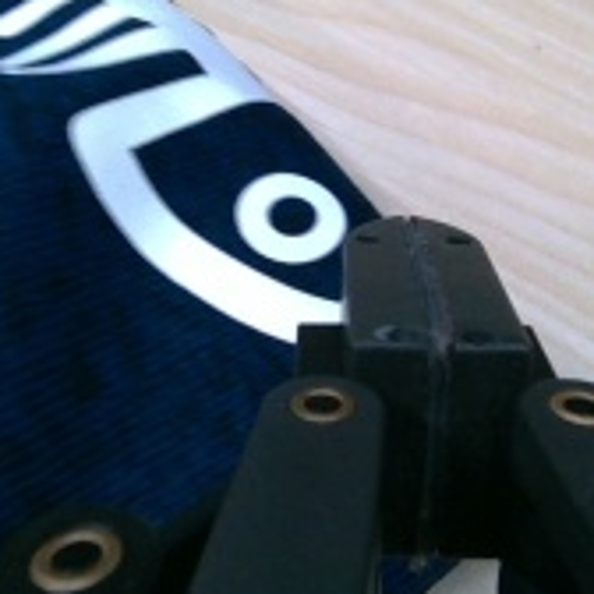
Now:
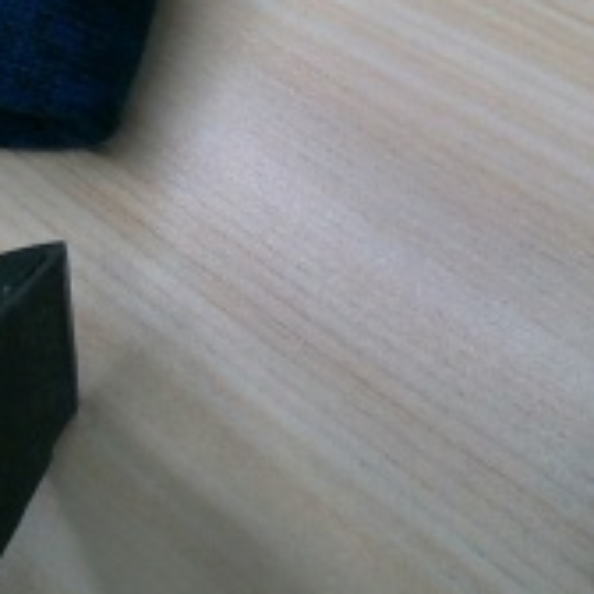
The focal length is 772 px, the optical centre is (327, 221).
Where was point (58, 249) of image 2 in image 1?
on the gripper
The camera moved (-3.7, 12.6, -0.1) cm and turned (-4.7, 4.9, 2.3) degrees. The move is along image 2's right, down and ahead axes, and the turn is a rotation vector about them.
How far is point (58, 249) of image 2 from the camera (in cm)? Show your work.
In image 1: it moves with the camera, so can't triangulate
Depth ≈ 8.5 cm
